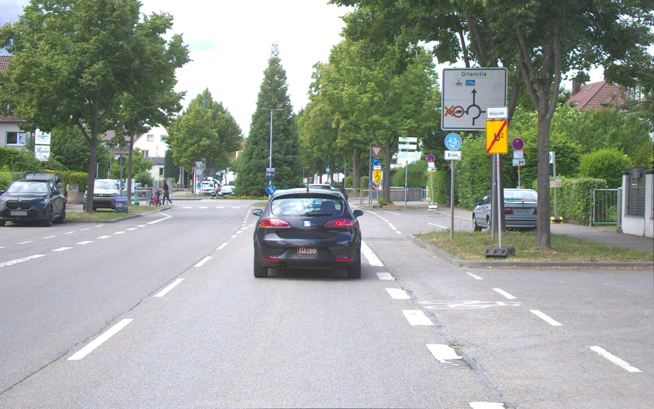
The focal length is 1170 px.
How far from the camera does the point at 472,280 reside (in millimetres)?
18534

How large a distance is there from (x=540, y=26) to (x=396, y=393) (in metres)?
16.5

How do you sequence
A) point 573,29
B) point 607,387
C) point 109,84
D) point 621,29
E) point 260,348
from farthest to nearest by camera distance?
point 109,84 → point 621,29 → point 573,29 → point 260,348 → point 607,387

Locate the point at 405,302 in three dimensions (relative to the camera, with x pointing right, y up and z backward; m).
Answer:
(1.06, -1.32, -15.24)

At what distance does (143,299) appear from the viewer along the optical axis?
15139mm

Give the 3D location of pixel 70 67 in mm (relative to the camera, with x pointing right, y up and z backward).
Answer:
(-9984, 5166, -45875)

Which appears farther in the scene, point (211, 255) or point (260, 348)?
point (211, 255)

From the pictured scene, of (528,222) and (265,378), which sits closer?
(265,378)

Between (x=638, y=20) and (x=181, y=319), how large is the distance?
20.3 meters

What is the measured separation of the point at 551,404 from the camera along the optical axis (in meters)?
8.19

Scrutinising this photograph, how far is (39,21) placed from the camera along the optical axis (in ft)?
163

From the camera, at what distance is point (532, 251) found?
2413cm

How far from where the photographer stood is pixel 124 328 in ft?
39.6

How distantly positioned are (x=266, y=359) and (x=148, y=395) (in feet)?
6.15

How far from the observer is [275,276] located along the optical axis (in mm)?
18126

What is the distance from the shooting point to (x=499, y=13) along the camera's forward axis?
25.4m

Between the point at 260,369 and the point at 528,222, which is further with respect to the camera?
the point at 528,222

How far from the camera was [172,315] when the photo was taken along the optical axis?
13.3 m

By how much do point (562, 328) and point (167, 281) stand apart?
7.48 meters

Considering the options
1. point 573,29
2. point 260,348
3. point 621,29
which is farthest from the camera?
point 621,29

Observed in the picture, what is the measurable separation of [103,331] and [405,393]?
4.41m

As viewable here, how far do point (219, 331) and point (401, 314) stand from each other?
2678 mm

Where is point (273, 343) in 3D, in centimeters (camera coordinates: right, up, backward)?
(-49, -134, -1107)
